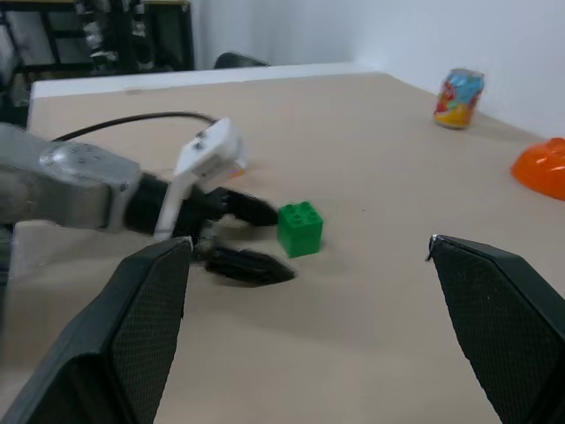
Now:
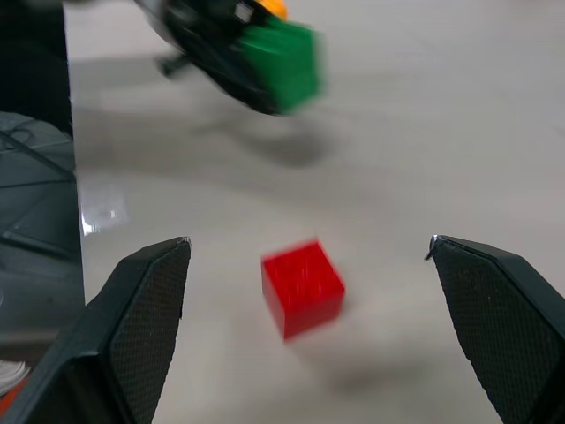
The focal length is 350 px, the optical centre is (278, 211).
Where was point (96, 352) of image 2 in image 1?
on the gripper
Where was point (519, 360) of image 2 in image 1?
on the gripper
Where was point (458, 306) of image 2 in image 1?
on the gripper
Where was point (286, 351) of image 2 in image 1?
out of view
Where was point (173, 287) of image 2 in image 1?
on the gripper
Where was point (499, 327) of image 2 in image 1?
on the gripper
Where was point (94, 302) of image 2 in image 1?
on the gripper
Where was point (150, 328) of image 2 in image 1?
on the gripper
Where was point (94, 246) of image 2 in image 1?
out of view
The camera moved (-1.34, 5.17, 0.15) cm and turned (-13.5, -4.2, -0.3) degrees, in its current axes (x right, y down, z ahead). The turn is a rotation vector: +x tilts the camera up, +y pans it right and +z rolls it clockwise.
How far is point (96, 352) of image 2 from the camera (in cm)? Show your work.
Same point in image 1: it moves with the camera, so can't triangulate
Depth by eye ≈ 5.3 cm
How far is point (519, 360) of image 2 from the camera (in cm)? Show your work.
Same point in image 1: it moves with the camera, so can't triangulate
Depth by eye ≈ 6.6 cm
